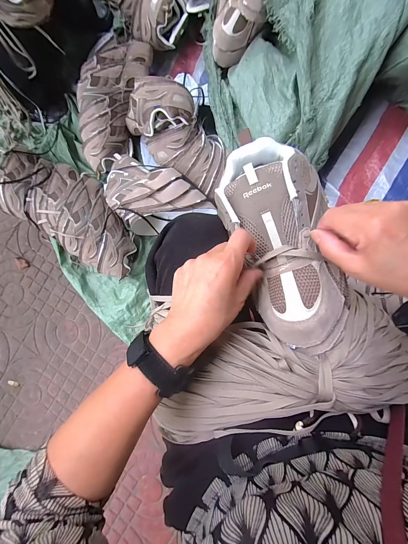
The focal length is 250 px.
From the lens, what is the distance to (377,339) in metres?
0.287

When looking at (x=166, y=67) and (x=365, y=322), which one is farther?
(x=166, y=67)

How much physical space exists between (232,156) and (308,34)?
461mm

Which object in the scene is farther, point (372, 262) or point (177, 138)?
point (177, 138)

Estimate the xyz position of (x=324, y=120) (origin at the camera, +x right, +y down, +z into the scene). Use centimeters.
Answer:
(29.3, -37.1, 61.5)

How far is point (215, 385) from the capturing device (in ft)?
0.958

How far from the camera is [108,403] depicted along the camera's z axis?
0.224 meters

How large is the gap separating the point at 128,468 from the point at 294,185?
0.953m

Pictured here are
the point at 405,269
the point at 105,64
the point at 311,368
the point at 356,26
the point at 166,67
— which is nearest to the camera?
the point at 405,269

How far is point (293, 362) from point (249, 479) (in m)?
0.121

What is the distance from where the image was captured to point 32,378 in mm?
871

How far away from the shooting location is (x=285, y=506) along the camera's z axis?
0.166 metres

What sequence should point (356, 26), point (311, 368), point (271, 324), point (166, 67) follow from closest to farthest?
point (311, 368) → point (271, 324) → point (356, 26) → point (166, 67)

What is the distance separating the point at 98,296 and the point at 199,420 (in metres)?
0.643

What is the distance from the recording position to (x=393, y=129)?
764mm

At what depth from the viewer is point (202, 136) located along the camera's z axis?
2.232 ft

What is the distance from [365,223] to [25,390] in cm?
110.6

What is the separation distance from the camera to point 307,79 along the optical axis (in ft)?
1.888

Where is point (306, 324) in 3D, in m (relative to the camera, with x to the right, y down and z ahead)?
(0.110, 0.057, 0.273)

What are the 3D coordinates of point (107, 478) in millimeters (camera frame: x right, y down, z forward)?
(-82, 175, 214)

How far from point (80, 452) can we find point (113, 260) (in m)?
0.564

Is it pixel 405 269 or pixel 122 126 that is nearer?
pixel 405 269

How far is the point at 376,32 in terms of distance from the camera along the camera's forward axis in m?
0.537
